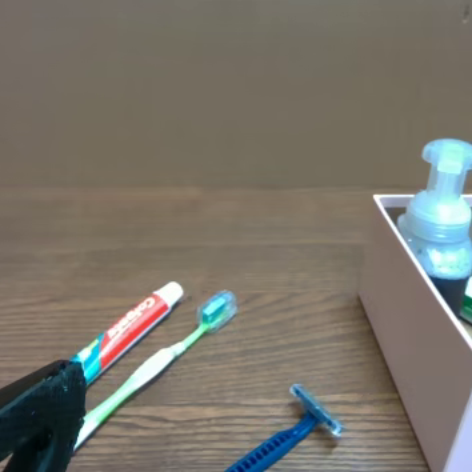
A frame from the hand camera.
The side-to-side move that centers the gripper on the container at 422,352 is eight centimetres right.
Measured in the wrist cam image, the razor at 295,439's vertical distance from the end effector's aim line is sixteen centimetres down.
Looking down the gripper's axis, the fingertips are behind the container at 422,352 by thirteen centimetres.
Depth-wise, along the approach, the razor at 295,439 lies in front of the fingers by eleven centimetres.
